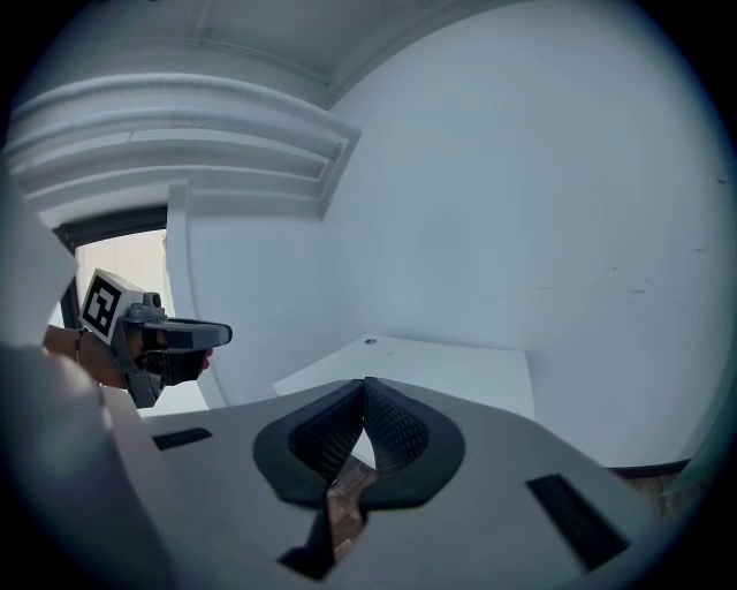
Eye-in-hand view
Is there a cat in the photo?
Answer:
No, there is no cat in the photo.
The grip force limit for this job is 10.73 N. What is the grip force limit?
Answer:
The grip force limit is 10.73 N.
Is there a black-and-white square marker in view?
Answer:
Yes, there is a black-and-white marker on the device at the left.
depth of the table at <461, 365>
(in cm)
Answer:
Roughly 55.4 centimeters.
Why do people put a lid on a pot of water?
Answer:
A lid traps heat so the water boils faster.
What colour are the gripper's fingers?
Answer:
The gripper's fingers are black.
